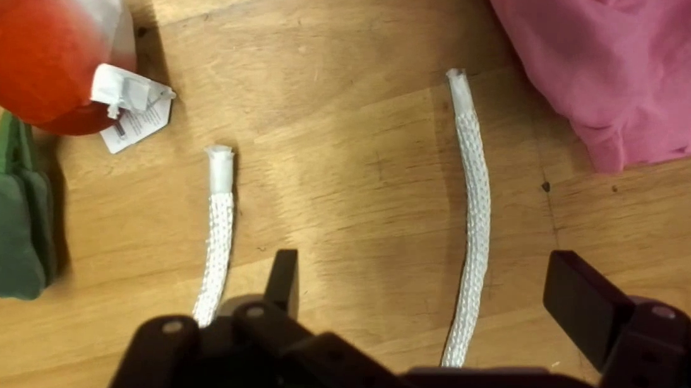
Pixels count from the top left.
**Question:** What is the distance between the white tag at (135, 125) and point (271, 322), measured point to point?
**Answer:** It's about 8.6 inches.

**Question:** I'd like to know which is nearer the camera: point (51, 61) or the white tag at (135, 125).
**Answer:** point (51, 61)

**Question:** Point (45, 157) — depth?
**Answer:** The camera is 11.3 inches from point (45, 157).

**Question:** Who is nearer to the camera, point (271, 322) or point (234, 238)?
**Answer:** Point (271, 322) is nearer.

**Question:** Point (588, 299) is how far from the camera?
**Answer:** I'd say 5.2 inches.

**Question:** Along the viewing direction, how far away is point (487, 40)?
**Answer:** It's roughly 11.0 inches from the lens.

